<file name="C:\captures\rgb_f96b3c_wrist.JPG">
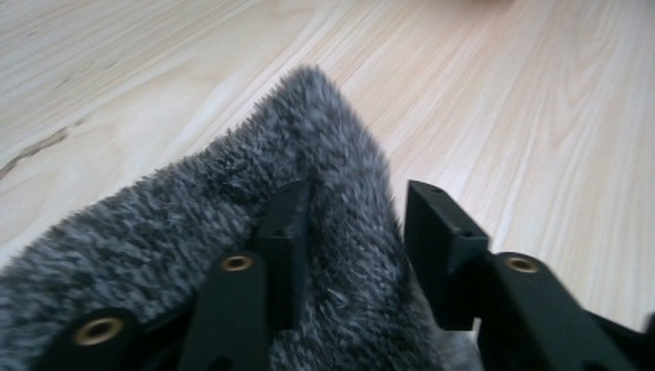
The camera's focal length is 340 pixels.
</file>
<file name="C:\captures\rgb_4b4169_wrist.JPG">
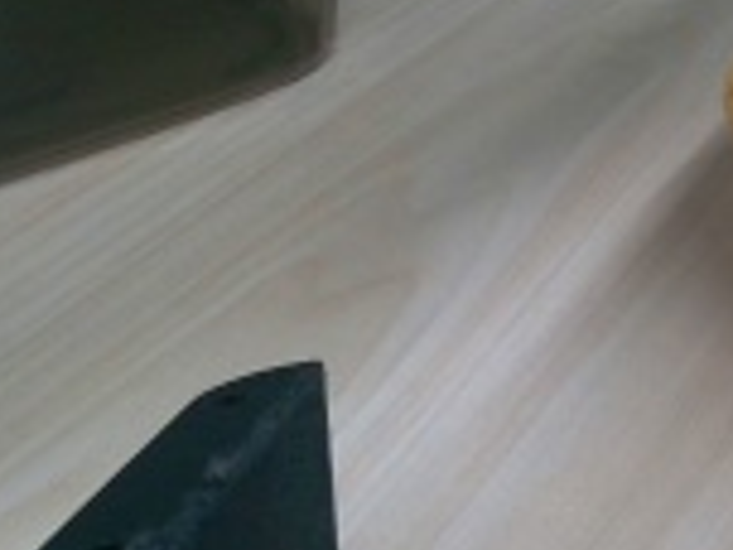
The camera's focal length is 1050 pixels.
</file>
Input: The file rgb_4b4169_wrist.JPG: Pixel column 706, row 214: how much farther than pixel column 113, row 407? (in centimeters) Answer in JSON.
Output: {"answer_cm": 3.5}
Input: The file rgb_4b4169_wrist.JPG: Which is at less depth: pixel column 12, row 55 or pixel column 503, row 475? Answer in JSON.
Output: {"answer": "pixel column 503, row 475"}
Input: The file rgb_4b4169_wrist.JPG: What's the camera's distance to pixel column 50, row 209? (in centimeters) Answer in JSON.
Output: {"answer_cm": 27.9}
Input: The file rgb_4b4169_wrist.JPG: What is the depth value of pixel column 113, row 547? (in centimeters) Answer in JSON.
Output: {"answer_cm": 7.1}
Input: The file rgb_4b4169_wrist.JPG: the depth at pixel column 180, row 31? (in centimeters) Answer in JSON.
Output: {"answer_cm": 28.1}
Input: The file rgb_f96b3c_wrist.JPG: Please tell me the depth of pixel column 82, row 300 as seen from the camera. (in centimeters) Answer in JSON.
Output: {"answer_cm": 8.5}
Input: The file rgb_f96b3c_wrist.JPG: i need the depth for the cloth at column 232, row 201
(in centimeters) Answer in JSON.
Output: {"answer_cm": 10.4}
